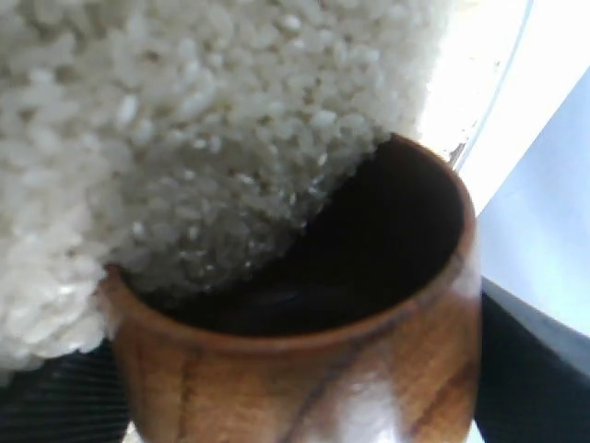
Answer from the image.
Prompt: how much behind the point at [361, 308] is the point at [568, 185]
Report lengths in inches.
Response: ~18.7 inches

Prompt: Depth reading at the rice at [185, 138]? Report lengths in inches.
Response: ~3.0 inches

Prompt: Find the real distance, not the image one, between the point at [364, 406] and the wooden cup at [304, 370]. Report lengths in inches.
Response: ~0.5 inches

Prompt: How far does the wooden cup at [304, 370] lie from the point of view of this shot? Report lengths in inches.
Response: ~2.5 inches

